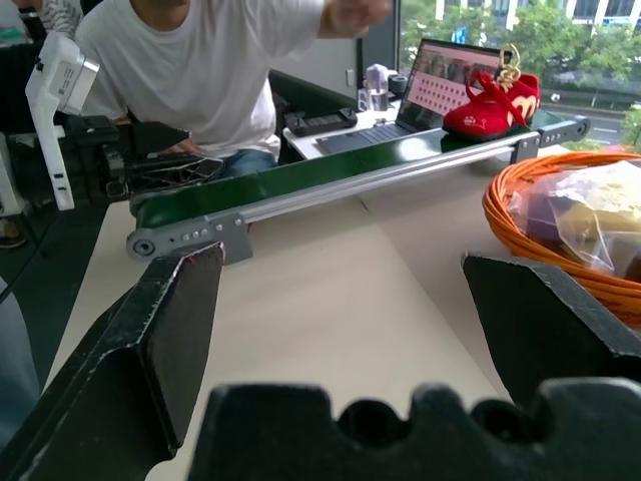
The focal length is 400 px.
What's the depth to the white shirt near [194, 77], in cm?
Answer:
82.2
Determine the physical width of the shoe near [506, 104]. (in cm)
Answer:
10.0
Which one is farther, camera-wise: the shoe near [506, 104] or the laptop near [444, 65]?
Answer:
laptop
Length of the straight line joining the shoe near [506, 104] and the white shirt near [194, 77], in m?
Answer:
0.618
